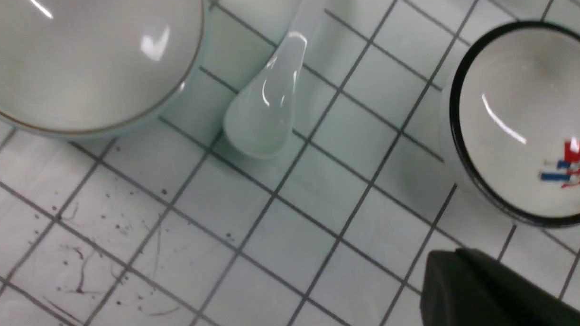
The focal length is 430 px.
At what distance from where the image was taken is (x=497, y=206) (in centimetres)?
22.4

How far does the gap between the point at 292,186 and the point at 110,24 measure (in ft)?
0.49

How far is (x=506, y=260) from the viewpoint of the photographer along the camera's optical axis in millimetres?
275

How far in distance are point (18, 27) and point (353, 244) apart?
238 mm

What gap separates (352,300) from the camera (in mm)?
256

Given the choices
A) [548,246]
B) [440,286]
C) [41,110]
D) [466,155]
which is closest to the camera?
[440,286]

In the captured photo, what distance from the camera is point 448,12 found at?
0.990 ft

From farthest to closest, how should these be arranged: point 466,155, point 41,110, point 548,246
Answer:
point 548,246 > point 41,110 > point 466,155

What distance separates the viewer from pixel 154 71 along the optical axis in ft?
0.87

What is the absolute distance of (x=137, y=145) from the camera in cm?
25.6

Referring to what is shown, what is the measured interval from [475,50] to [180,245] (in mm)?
198

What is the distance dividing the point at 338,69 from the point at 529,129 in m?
0.13

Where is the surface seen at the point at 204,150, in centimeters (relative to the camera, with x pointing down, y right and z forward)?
(-0.7, -5.2, 26.1)

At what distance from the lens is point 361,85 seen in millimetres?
283

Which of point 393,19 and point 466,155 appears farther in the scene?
point 393,19

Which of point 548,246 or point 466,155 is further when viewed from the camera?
point 548,246

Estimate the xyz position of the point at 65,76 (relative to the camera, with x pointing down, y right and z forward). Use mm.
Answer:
(-51, -132, 257)

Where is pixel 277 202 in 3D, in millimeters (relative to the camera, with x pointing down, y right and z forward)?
(24, -8, 261)

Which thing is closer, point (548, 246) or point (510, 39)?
point (510, 39)

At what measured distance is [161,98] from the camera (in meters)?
0.26

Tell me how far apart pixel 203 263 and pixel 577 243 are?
0.802 ft

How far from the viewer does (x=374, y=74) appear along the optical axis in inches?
11.25

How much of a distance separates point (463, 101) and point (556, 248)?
0.12m
